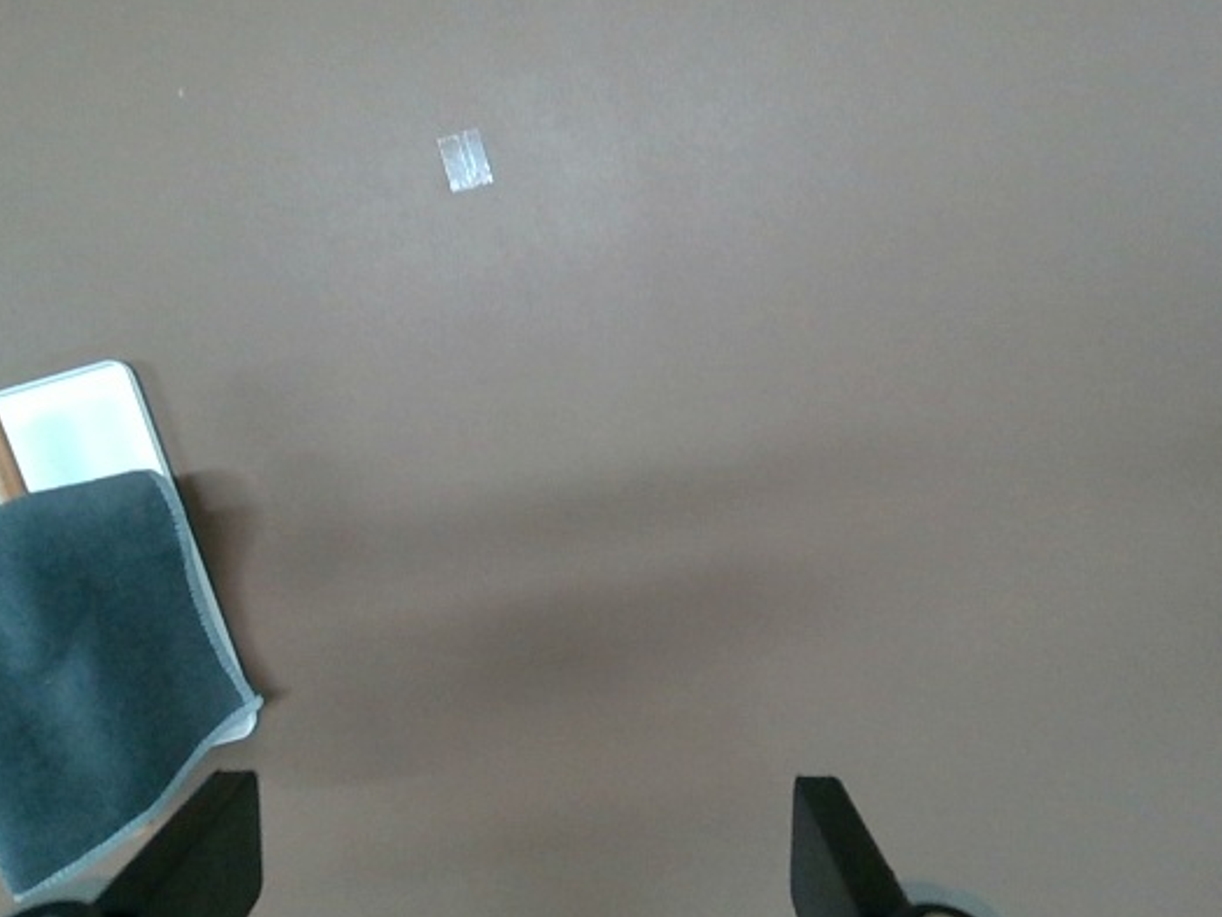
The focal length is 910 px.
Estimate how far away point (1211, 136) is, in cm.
51.5
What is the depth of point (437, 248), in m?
0.52
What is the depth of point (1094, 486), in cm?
54.9
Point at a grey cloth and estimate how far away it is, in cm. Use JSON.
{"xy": [64, 661], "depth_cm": 44.5}
